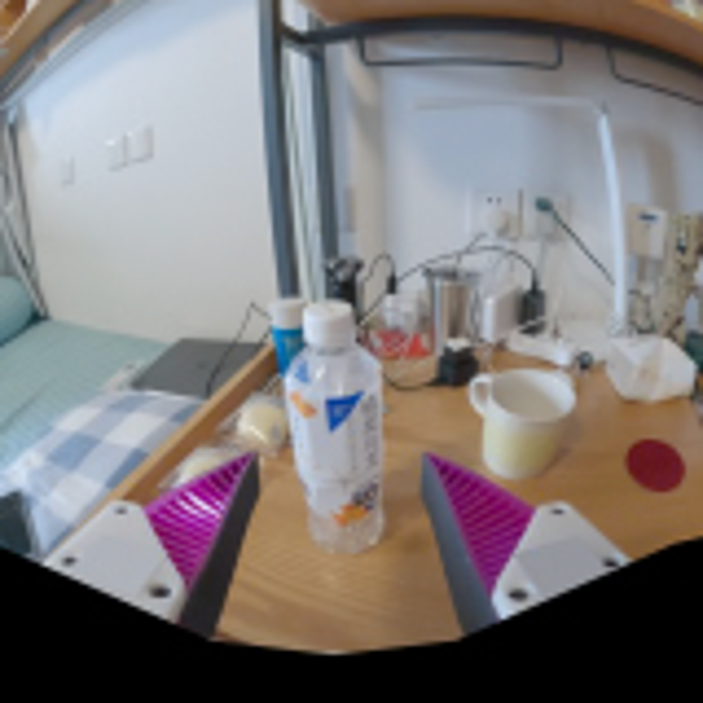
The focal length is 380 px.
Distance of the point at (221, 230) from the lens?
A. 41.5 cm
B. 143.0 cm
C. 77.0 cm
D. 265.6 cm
C
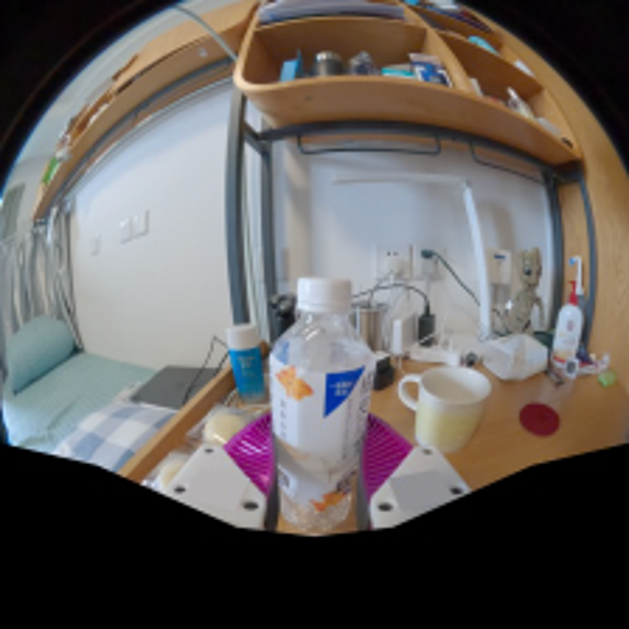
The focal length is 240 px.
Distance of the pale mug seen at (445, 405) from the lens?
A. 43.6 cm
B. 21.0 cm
B
